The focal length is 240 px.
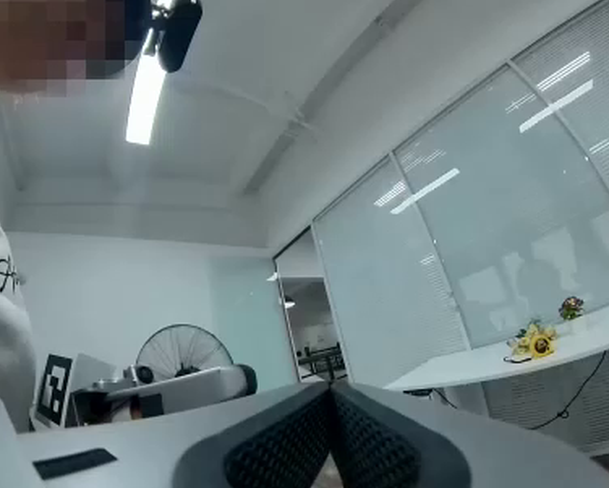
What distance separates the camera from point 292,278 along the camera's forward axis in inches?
114.51

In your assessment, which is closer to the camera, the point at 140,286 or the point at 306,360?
the point at 140,286

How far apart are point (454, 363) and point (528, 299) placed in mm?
556

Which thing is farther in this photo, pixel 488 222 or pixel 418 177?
pixel 418 177

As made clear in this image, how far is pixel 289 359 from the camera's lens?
8.616 feet

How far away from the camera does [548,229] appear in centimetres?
92.9

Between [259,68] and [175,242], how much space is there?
6.486 feet

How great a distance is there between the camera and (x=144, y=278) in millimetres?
2291

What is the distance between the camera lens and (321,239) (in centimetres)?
239.7

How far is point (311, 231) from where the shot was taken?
2536mm

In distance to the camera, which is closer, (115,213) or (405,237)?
(405,237)

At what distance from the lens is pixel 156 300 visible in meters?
2.244

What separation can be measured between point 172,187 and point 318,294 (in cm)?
224.7

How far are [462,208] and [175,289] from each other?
8.651ft

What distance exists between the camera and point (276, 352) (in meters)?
2.598

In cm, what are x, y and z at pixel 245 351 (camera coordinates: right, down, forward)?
(-64.4, 112.0, 244.3)

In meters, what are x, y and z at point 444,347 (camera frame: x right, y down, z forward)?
(0.883, 0.658, 1.321)

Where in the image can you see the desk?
[598,334]
